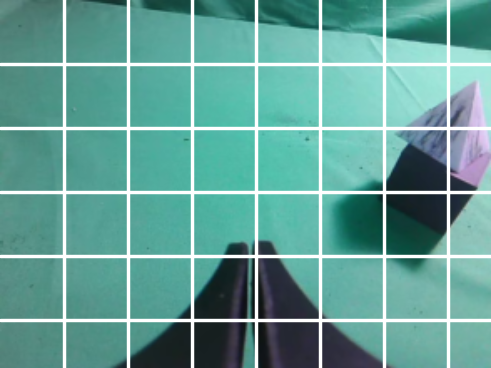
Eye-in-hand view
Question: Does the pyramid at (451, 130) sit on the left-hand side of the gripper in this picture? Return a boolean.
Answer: false

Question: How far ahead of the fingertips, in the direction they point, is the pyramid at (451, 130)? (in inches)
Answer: 8

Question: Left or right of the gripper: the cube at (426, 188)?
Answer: right

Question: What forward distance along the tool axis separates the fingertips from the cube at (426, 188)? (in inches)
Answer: 7

